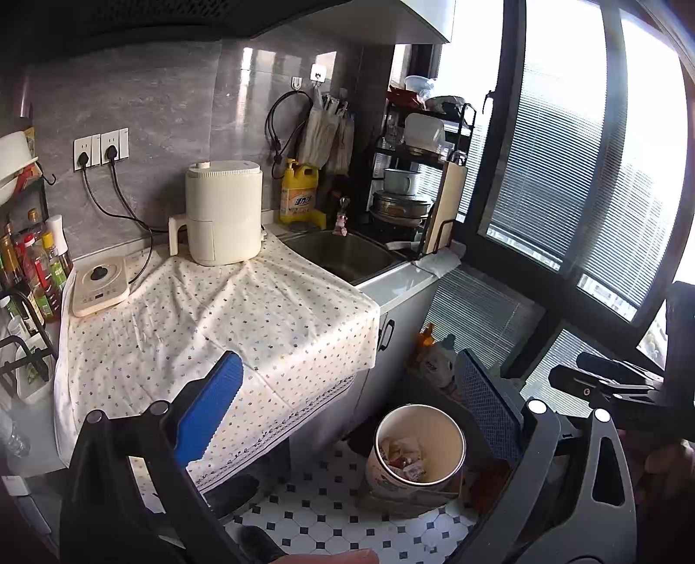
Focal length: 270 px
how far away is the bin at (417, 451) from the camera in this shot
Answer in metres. about 0.696 m
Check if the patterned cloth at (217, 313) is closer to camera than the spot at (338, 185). yes
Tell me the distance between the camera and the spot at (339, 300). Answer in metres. about 0.609 m
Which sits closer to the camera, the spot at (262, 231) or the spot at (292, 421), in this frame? the spot at (292, 421)
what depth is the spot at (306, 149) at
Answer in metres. about 0.864 m
